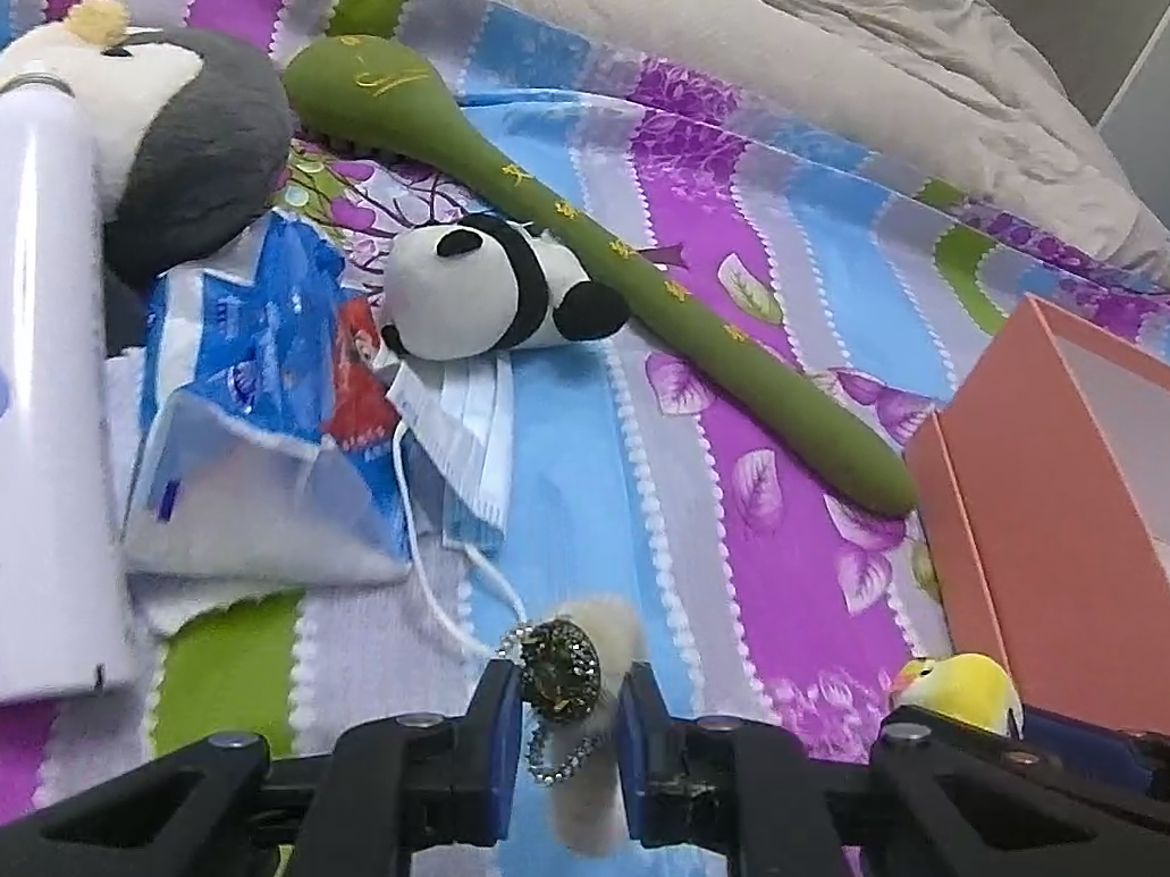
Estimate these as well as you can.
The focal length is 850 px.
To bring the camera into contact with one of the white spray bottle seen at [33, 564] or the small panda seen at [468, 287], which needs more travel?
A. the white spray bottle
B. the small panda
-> B. the small panda
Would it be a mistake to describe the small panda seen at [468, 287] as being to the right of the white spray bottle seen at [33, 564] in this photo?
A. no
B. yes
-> A. no
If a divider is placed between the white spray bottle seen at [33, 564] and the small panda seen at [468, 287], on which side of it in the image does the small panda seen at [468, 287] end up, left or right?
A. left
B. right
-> B. right
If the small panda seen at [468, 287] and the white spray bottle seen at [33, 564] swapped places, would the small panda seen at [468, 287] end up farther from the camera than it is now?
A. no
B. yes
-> A. no
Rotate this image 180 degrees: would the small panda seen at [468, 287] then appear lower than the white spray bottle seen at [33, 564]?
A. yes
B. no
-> A. yes
